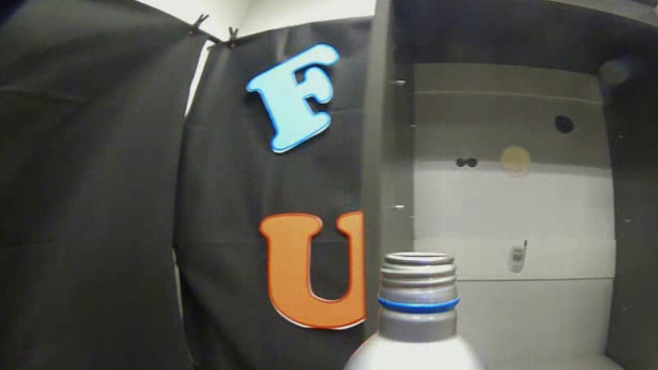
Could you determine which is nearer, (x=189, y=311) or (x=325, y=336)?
(x=325, y=336)

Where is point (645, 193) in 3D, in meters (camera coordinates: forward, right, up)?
(0.317, 0.423, 0.018)

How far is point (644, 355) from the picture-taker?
23.9 centimetres

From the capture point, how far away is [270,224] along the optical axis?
0.79 meters

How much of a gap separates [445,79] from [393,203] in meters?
0.39

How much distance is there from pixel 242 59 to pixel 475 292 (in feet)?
3.18

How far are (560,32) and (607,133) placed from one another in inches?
9.35

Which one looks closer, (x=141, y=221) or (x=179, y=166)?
(x=141, y=221)

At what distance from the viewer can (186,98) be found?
0.86 meters

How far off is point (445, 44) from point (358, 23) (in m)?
0.52

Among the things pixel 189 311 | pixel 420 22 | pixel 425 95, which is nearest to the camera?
pixel 420 22

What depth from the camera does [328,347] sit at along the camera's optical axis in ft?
2.14

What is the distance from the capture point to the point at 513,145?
493mm

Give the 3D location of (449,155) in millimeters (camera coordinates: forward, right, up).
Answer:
(524, 189, 59)

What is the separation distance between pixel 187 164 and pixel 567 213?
2.921 feet

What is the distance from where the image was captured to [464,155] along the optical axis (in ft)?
1.69

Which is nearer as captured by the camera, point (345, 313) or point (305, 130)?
point (345, 313)

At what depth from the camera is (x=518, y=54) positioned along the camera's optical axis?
47.5 cm

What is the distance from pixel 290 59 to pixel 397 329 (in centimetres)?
96.5

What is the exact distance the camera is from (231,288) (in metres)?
0.77

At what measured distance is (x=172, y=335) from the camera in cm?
70.7

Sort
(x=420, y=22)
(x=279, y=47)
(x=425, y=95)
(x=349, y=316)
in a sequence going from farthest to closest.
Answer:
(x=279, y=47) → (x=349, y=316) → (x=425, y=95) → (x=420, y=22)

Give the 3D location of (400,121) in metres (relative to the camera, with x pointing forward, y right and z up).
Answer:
(0.367, 0.075, 0.082)
